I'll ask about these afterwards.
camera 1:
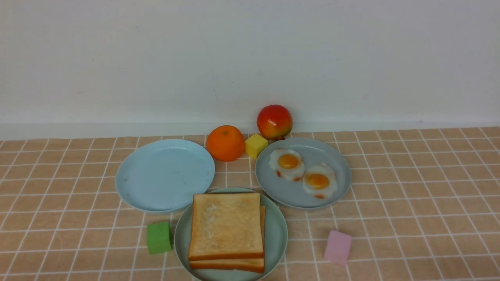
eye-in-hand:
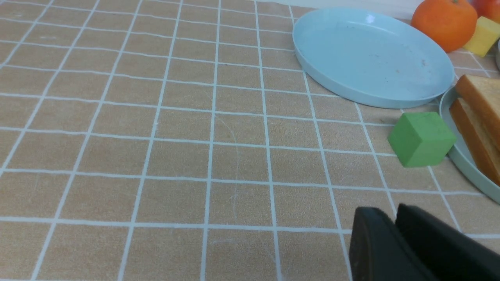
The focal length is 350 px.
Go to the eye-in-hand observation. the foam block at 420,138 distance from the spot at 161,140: 21 cm.
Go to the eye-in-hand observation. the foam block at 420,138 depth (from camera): 29 cm.
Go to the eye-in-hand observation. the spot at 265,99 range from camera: 34 cm.
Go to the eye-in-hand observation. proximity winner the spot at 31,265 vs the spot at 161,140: The spot at 31,265.
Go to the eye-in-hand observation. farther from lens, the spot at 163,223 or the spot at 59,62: The spot at 59,62.
